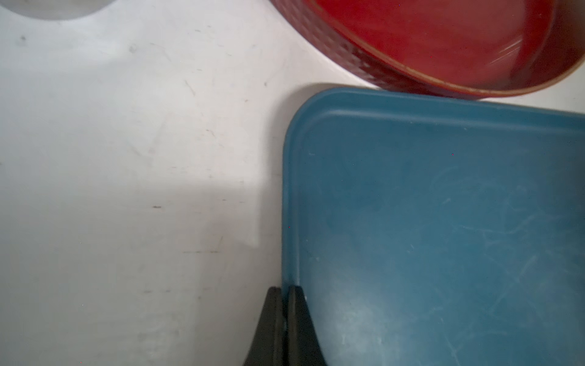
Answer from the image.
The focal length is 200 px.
Tell me how far into the scene the tray at <443, 222> sits, measured from the camera. Measure in inches. Number only. Answer: 4.4
How far off is the point at <497, 215> from the point at <154, 80>, in inches? Number only. Answer: 7.8
Which is at less depth: the point at <519, 206> or the point at <212, 307>? Answer: point at <212, 307>
Estimate the distance that separates the tray at <443, 222> and the point at <519, 206>. Measure in inches. Number only. Answer: 2.2
